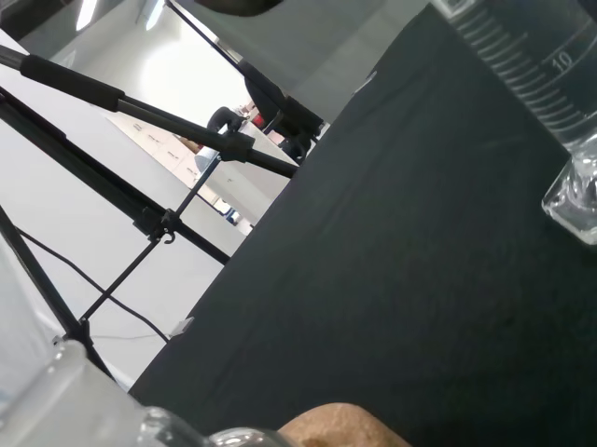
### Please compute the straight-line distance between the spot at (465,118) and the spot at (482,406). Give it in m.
around 0.213 m

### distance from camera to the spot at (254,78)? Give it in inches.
around 130.7 in

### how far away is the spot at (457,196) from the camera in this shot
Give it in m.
around 0.257 m

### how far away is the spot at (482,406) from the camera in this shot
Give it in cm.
around 14.9 cm

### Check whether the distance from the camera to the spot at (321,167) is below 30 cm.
nope

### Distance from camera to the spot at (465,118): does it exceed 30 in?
nope

